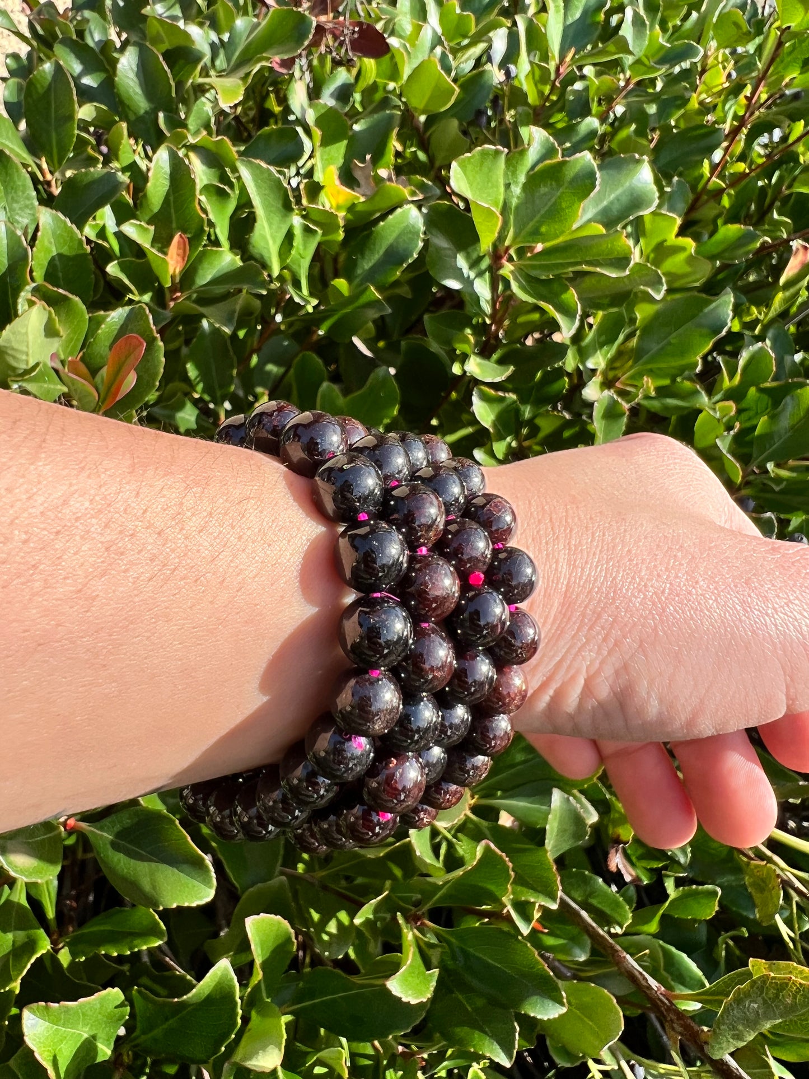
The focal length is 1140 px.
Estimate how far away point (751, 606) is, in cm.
23.9
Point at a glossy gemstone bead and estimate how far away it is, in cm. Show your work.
Location: (375, 631)
Endpoints: (340, 625), (412, 639)
Size in the image = √((412 − 340)² + (639 − 625)²) = 73 px
Actual size ≈ 1.3 cm
Depth = focal length × actual size / size in the image = 1140 × 1.3 / 73 = 20.3 cm
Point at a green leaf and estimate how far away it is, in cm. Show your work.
Location: (150, 858)
Endpoints: (76, 821), (210, 897)
Size in the image = √((210 − 76)² + (897 − 821)²) = 154 px
Actual size ≈ 2.9 cm
Depth = focal length × actual size / size in the image = 1140 × 2.9 / 154 = 21.5 cm
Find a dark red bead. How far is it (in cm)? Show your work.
Location: (367, 703)
Endpoints: (332, 712), (400, 692)
Size in the image = √((400 − 332)² + (712 − 692)²) = 71 px
Actual size ≈ 1.2 cm
Depth = focal length × actual size / size in the image = 1140 × 1.2 / 71 = 19.3 cm
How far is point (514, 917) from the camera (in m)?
0.224
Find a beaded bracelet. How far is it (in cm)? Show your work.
Location: (391, 640)
Endpoints: (361, 844), (420, 436)
Size in the image = √((420 − 361)² + (844 − 436)²) = 412 px
Actual size ≈ 7.5 cm
Depth = focal length × actual size / size in the image = 1140 × 7.5 / 412 = 20.8 cm
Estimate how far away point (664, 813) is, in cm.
26.7
